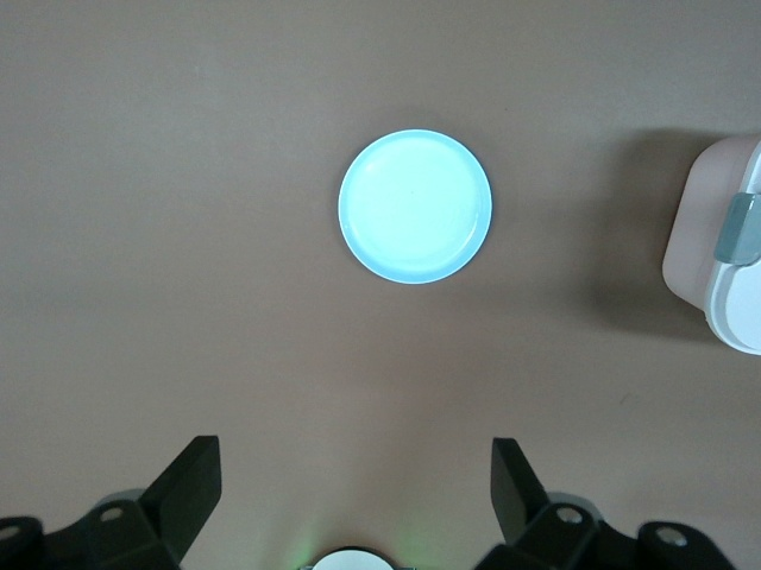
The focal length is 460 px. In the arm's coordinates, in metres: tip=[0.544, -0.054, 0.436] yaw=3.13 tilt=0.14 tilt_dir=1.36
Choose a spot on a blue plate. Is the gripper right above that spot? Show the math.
Blue plate: pixel (416, 196)
Going straight down, the gripper lands at: (386, 261)
Error right in the image ≈ 0.038 m
Error up in the image ≈ 0.080 m
Image right, in the arm's axes = (cos(yaw), sin(yaw)) = (cos(3.13), sin(3.13)) = (-1.000, 0.012)
Image up, in the arm's axes = (-sin(yaw), cos(yaw)) = (-0.012, -1.000)
Move = error right × image right + error up × image up = 0.038 × (-1.000, 0.012) + 0.080 × (-0.012, -1.000) = (-0.039, -0.080) m
New position = tip + move = (0.544, -0.054) + (-0.039, -0.080) = (0.505, -0.134) m
Distance to move = √((-0.039)² + (-0.080)²) = 0.089 m
Lined up (within 0.02 m)? 0.089 ≥ 0.02, so no
